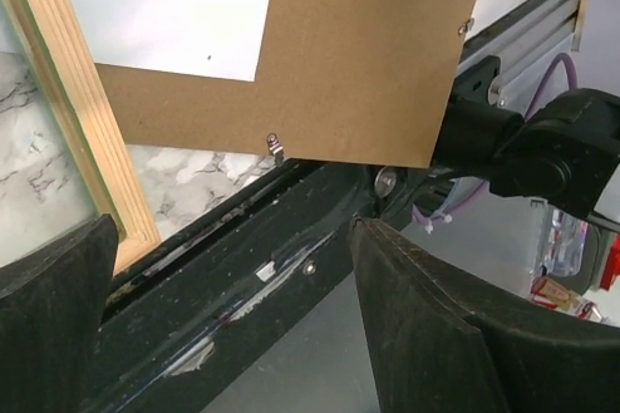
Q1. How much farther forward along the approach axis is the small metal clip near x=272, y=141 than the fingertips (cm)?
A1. 12.9

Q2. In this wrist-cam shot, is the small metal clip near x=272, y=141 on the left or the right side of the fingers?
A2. right

